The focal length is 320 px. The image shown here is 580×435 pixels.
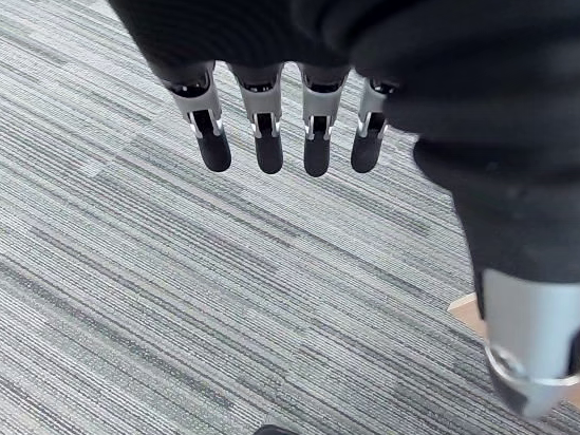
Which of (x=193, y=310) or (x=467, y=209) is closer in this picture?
(x=467, y=209)

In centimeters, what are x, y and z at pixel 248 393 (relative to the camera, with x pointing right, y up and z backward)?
(-5.8, -25.3, -46.4)

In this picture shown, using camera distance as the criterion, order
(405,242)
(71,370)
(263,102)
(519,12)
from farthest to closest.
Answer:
(405,242), (71,370), (263,102), (519,12)

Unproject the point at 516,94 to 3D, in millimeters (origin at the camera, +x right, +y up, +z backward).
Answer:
(24, 13, -34)

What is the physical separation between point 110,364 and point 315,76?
1.686ft

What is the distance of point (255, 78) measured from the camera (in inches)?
4.57

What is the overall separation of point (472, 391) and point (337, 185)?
1.357ft

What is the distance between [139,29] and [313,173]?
0.121 m

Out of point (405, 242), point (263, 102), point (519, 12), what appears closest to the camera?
point (519, 12)

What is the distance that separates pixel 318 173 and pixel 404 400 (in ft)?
1.466

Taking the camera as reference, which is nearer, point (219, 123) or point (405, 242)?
point (219, 123)

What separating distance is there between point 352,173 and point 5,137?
670mm

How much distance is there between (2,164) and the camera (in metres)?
0.613

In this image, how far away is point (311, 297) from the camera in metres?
0.533

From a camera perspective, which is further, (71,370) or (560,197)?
(71,370)

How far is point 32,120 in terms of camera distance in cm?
66.3

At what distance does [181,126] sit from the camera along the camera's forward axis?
2.238 feet

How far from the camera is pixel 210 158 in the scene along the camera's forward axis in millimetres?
161

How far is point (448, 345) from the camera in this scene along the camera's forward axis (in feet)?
1.669

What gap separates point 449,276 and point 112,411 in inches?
22.20

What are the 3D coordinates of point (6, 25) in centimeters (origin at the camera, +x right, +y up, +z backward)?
(-66.2, 44.9, -78.6)

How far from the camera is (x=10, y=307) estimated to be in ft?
1.638

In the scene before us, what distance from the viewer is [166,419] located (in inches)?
17.56
